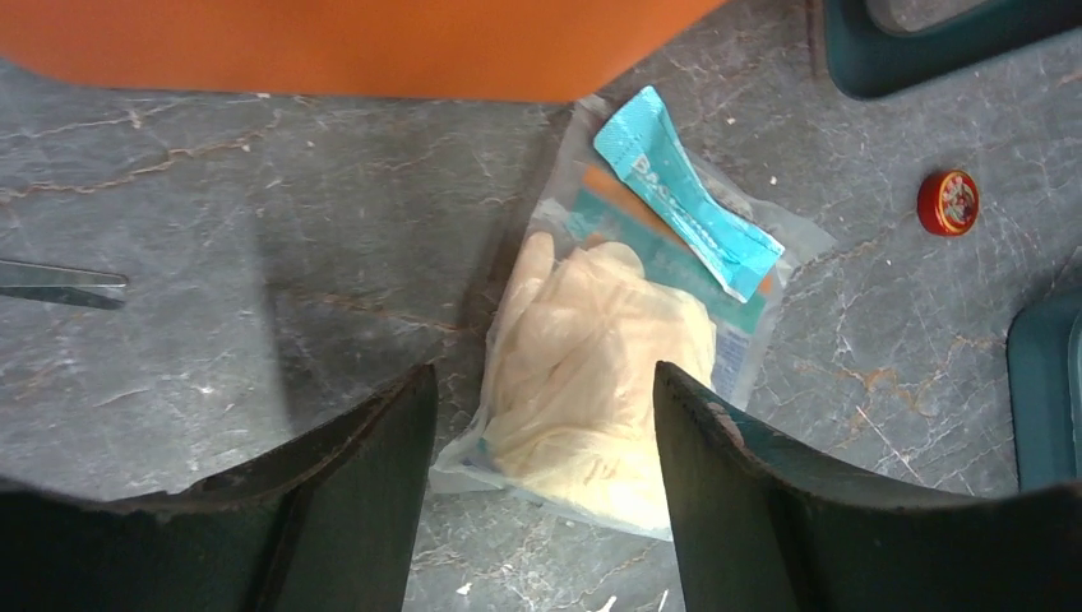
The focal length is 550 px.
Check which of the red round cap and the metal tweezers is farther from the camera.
The red round cap
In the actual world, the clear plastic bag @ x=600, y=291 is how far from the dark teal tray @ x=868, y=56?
11.4 centimeters
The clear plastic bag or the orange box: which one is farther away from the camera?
The clear plastic bag
